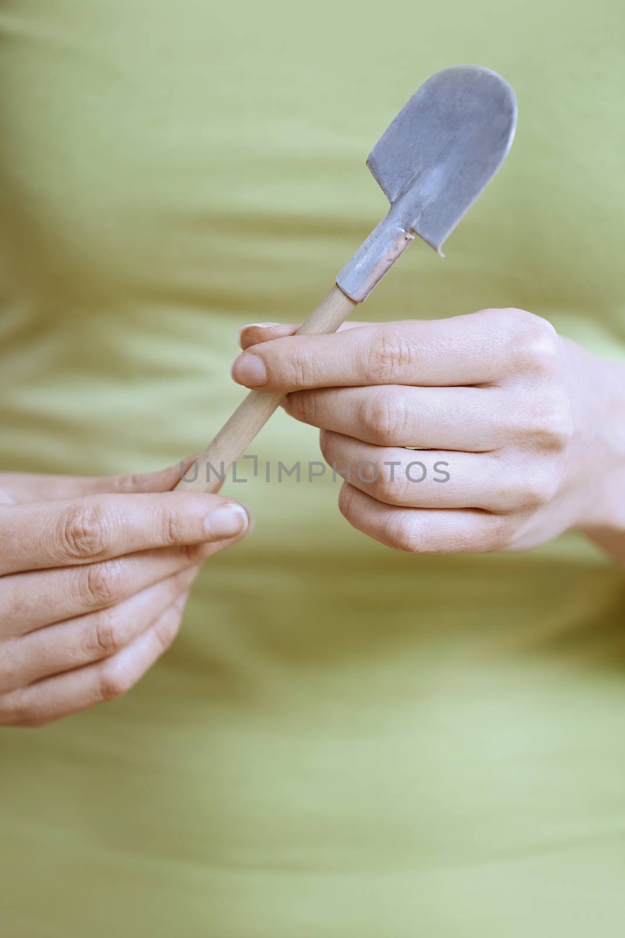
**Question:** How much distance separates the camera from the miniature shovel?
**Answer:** Roughly 13.7 inches

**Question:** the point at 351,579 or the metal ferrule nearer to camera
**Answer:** The metal ferrule

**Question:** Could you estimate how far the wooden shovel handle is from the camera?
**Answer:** Roughly 14.4 inches

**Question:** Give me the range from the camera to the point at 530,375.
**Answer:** Roughly 14.0 inches

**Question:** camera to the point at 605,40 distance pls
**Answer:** Roughly 16.9 inches

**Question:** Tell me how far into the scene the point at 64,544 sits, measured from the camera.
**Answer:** Roughly 14.4 inches

